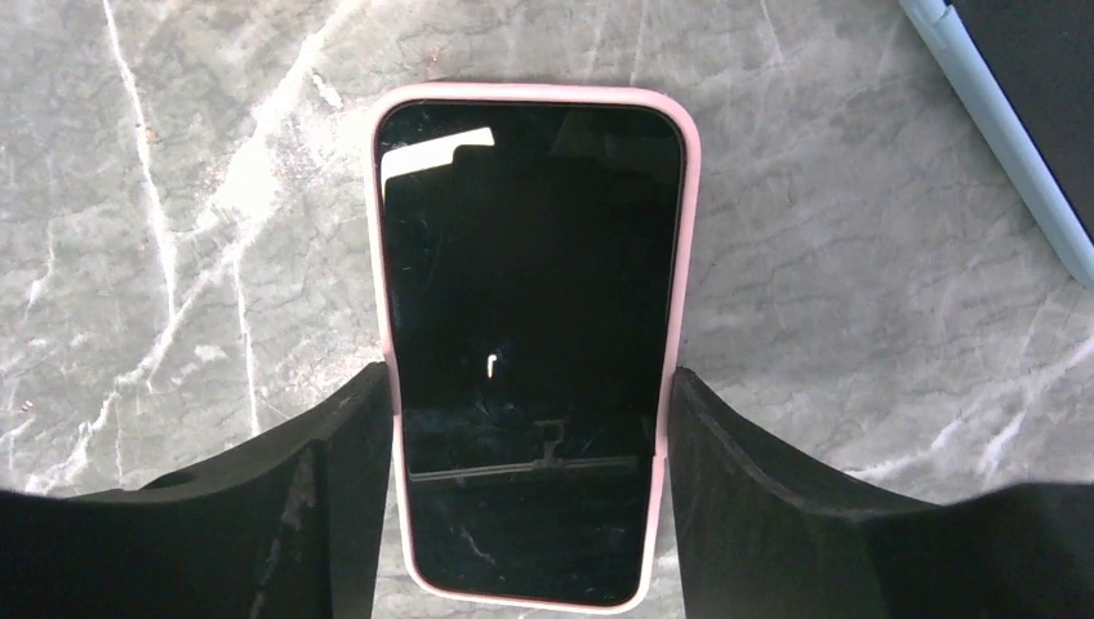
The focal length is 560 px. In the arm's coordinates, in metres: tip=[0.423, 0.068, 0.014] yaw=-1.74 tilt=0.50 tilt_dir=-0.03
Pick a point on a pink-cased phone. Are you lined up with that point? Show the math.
Pink-cased phone: at (480, 93)
Where the gripper would land: (535, 376)
Error right in the picture ≈ -0.011 m
Error up in the picture ≈ 0.070 m
Picture right, in the arm's axes = (cos(yaw), sin(yaw)) = (cos(-1.74), sin(-1.74)) = (-0.168, -0.986)
Picture up, in the arm's axes = (-sin(yaw), cos(yaw)) = (0.986, -0.168)
Move = error right × picture right + error up × picture up = -0.011 × (-0.168, -0.986) + 0.070 × (0.986, -0.168) = (0.071, -0.001) m
New position = tip + move = (0.423, 0.068) + (0.071, -0.001) = (0.494, 0.067) m
Distance to move = √(0.071² + (-0.001)²) = 0.071 m
Lined up (within 0.02 m)? 0.071 ≥ 0.02, so no
